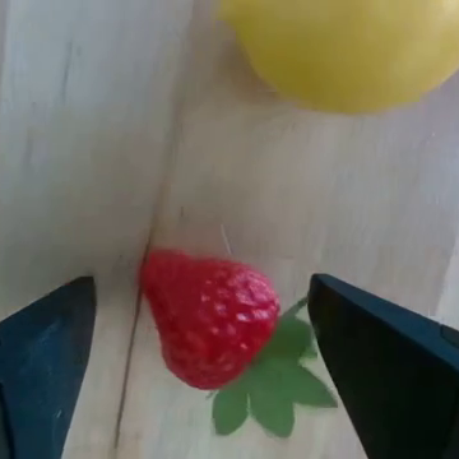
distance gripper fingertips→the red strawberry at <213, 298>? about 1.7 centimeters
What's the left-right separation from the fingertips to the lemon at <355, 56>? 2.3 centimeters right
